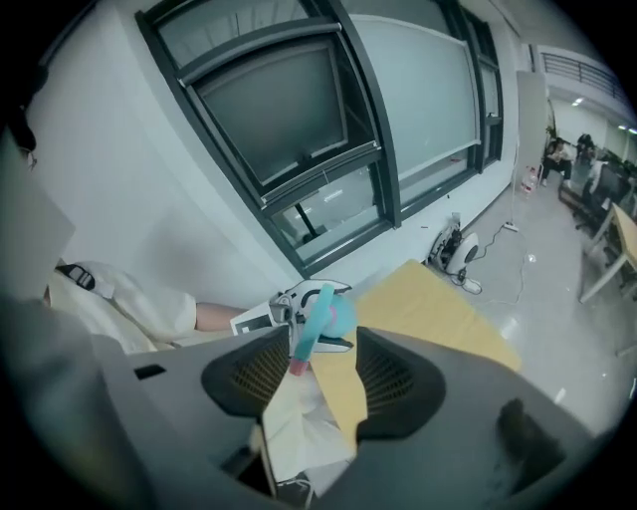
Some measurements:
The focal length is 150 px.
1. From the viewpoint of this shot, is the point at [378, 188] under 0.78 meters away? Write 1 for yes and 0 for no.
0
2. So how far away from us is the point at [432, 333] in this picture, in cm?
roughly 42 centimeters
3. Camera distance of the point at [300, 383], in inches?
roughly 17 inches
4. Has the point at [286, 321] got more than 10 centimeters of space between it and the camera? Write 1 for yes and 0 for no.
1
